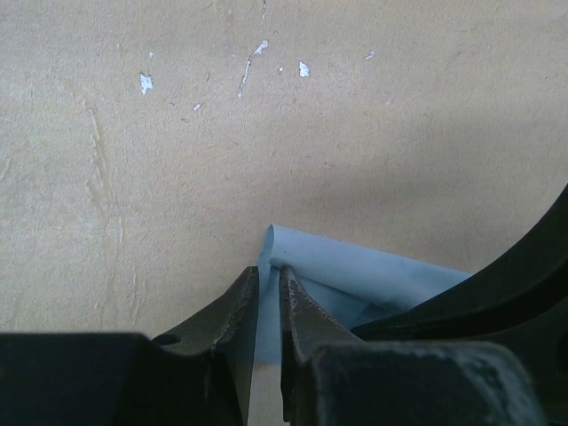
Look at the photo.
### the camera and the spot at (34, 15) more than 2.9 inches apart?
Yes

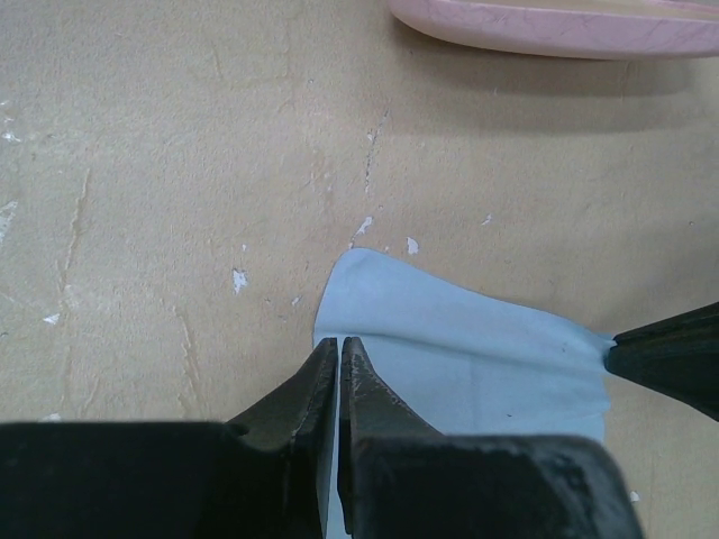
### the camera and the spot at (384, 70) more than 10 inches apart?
No

